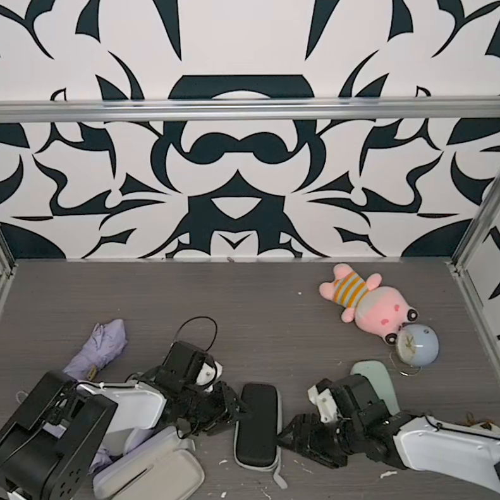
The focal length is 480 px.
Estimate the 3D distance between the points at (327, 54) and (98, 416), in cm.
76.6
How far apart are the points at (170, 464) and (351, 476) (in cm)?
33.2
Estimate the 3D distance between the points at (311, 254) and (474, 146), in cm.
43.7
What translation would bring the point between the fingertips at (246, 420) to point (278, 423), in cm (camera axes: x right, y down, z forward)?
6.1, 0.4, -0.8
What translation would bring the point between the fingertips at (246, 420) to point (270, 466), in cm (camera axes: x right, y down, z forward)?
4.0, 6.9, -6.5
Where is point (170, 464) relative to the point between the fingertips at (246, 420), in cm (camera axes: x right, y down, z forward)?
-14.1, 7.2, -4.5
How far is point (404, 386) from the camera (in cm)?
101.2
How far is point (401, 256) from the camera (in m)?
1.27
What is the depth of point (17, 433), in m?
0.52
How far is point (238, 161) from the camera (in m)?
1.06
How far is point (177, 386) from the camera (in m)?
0.79
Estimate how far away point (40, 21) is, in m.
0.83
